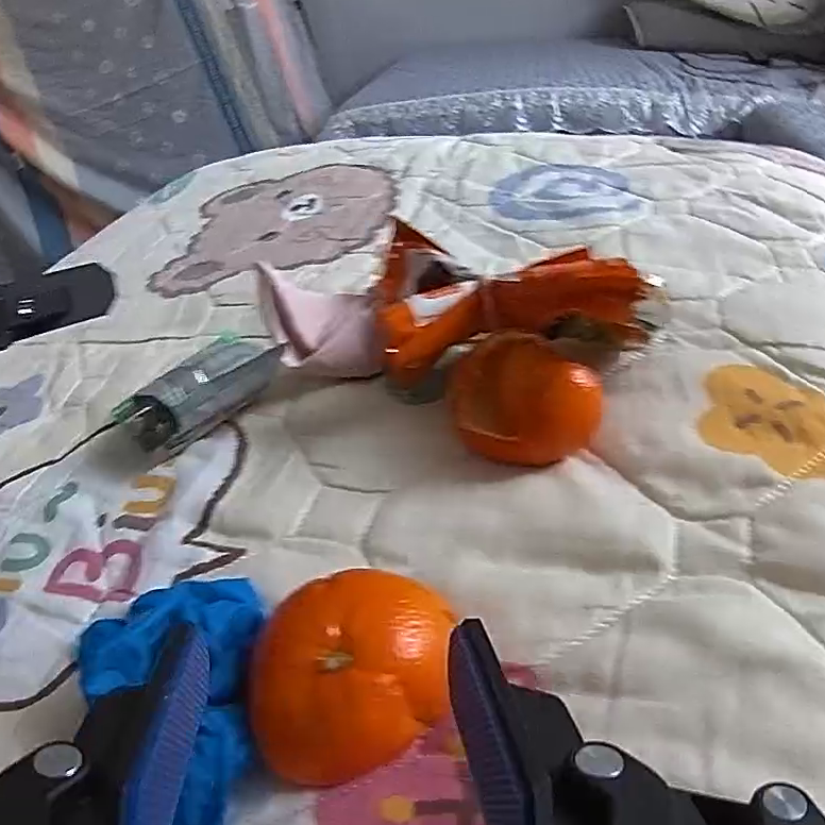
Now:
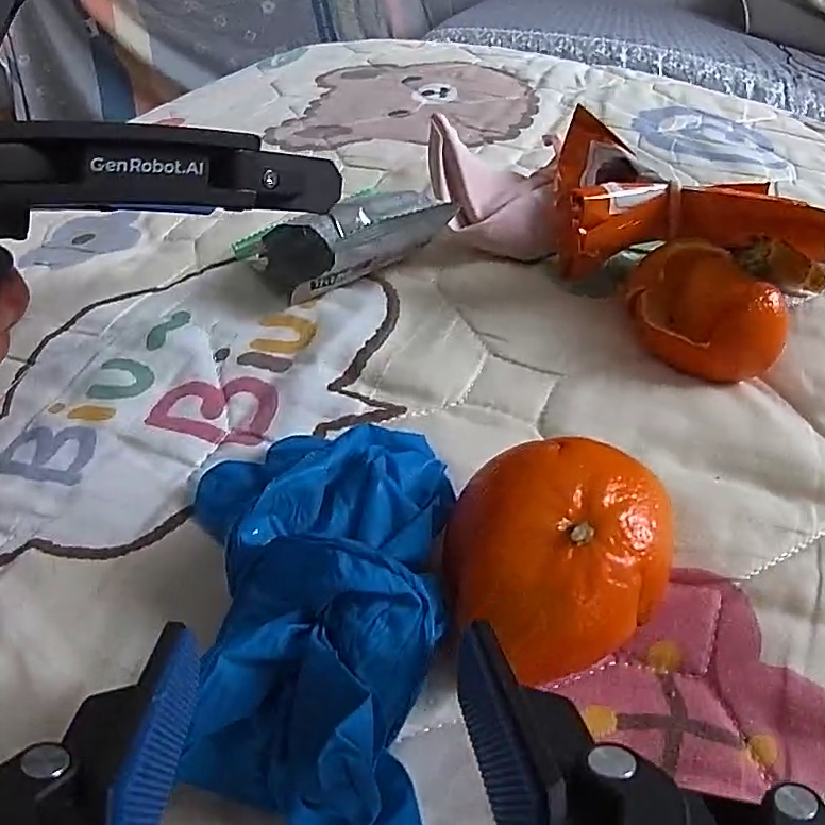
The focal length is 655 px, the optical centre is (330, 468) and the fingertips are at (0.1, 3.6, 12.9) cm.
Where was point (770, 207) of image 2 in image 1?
[570, 282]
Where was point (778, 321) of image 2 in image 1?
[588, 395]
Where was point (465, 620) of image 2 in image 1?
[259, 741]
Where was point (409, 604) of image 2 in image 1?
[208, 734]
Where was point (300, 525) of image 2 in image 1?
[136, 675]
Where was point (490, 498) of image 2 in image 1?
[272, 638]
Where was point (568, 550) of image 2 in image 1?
[326, 678]
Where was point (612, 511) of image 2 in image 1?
[375, 634]
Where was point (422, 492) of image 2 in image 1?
[233, 635]
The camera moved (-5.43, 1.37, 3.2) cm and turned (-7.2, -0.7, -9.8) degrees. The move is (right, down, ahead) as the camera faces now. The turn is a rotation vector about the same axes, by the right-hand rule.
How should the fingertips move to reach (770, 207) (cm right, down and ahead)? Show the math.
In image 1: (570, 282)
Lens distortion: too large to triangulate
Depth ≈ 18.1 cm
Right of the camera ≈ 15.7 cm
Down from the camera ≈ -9.3 cm
From the fingertips = (right, down, depth) - fingertips = (15.7, -9.3, 18.1) - (0.1, 3.6, 12.9) = (15.6, -12.9, 5.2) cm
Is that point where the fingertips would close? no
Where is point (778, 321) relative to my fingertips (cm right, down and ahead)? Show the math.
In image 1: (588, 395)
Lens distortion: too large to triangulate
Depth ≈ 18.0 cm
Right of the camera ≈ 15.2 cm
Down from the camera ≈ -5.0 cm
From the fingertips = (right, down, depth) - fingertips = (15.2, -5.0, 18.0) - (0.1, 3.6, 12.9) = (15.1, -8.6, 5.1) cm
Is that point where the fingertips would close? no
